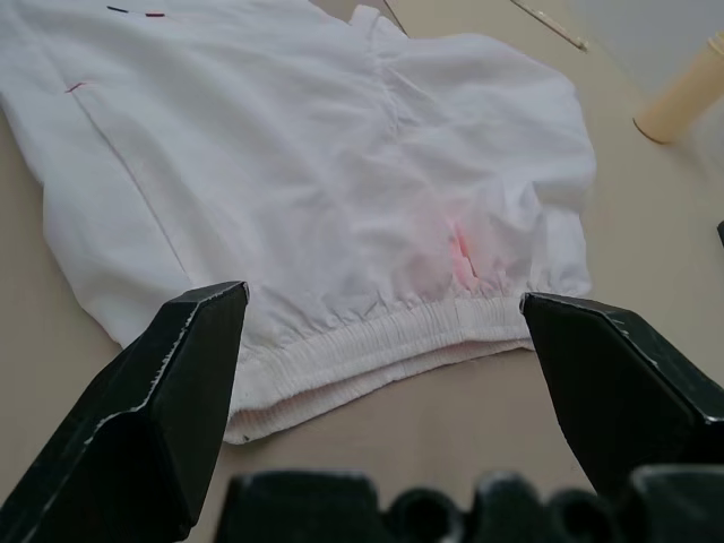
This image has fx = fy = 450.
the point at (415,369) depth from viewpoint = 22.9 centimetres.
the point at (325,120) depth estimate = 27.5 centimetres.
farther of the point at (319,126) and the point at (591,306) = The point at (319,126).
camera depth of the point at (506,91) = 36.3 centimetres.
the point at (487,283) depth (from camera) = 25.0 centimetres.
